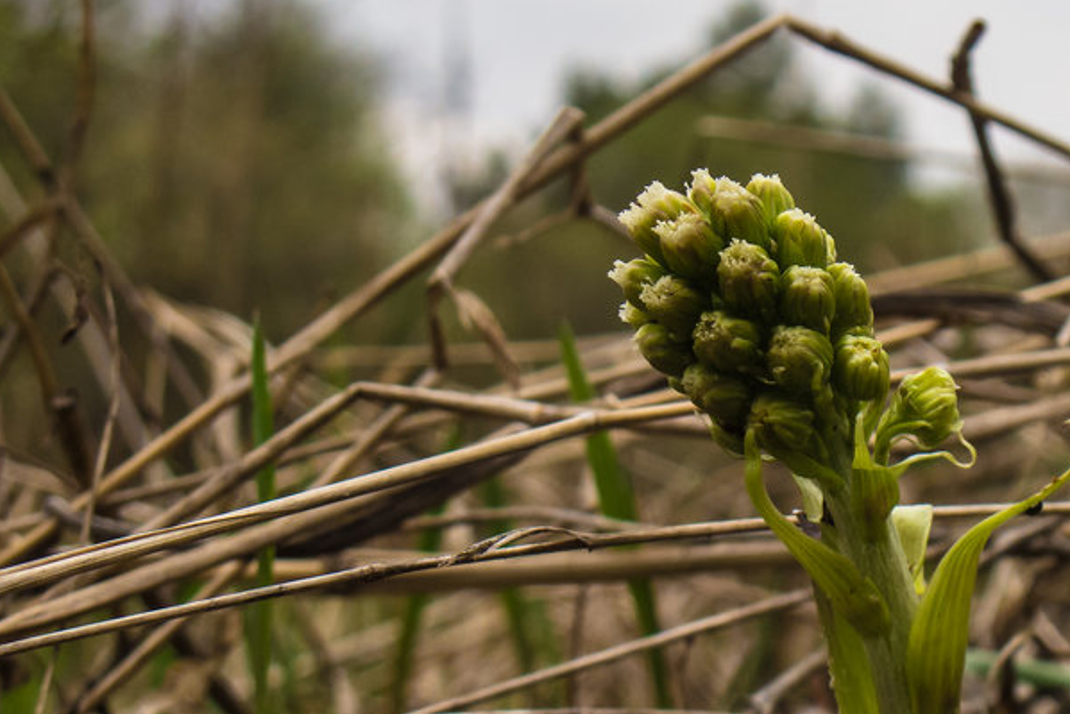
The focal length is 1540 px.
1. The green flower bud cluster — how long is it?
Approximately 4.6 centimetres.
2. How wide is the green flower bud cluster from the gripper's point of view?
Approximately 2.8 centimetres.
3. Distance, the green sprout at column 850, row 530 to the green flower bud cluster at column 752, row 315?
Approximately 3.5 centimetres.
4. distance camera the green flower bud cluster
Approximately 21.6 centimetres.
